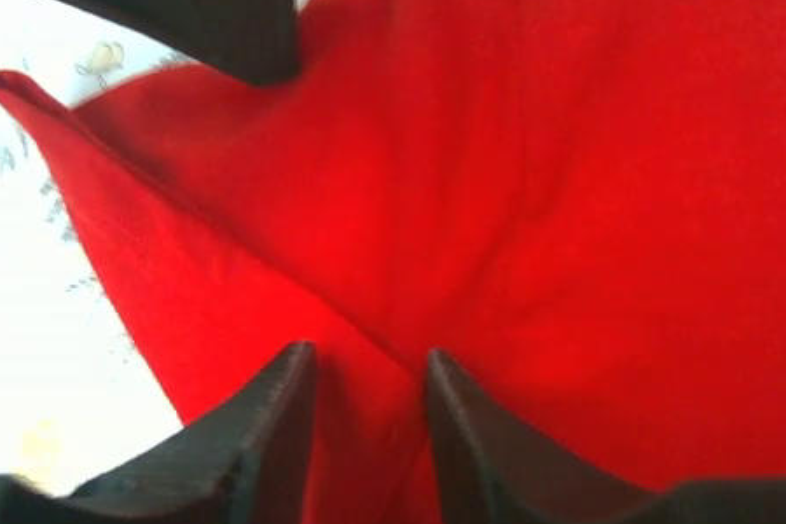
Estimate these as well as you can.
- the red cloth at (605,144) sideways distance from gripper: right: 5.1 centimeters
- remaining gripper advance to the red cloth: 3.5 centimeters
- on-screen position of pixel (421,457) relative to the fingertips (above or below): below
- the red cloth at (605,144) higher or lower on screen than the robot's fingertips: higher
